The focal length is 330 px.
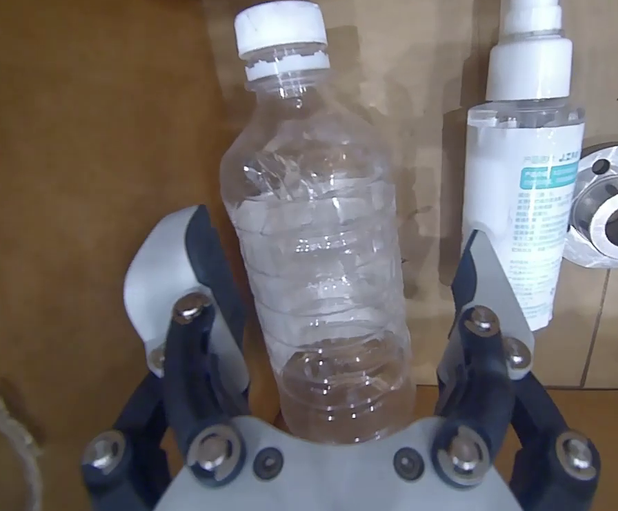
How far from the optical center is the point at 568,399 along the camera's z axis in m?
0.162

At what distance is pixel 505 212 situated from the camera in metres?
0.114

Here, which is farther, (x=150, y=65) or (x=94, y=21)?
(x=150, y=65)

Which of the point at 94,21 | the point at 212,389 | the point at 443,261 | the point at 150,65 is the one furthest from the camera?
the point at 443,261

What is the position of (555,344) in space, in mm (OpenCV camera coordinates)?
(131, 48, 163)

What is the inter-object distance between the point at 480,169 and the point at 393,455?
102mm

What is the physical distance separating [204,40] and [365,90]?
0.079 meters

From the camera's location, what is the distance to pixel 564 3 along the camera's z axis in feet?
0.330

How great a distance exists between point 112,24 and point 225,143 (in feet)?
0.212

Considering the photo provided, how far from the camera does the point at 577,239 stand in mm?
128

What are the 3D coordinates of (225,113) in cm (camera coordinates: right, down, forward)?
(-4.2, -7.0, 16.2)

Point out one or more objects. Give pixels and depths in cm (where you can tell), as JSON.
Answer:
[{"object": "clear plastic bottle", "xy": [316, 196]}, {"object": "white spray bottle", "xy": [527, 188], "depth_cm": 10.6}]

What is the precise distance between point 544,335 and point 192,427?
6.91 inches

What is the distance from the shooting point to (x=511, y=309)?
94 mm

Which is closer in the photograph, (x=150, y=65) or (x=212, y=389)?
(x=212, y=389)

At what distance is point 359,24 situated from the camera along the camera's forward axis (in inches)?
4.99

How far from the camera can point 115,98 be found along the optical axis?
0.113 metres

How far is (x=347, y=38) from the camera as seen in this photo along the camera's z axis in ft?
0.430
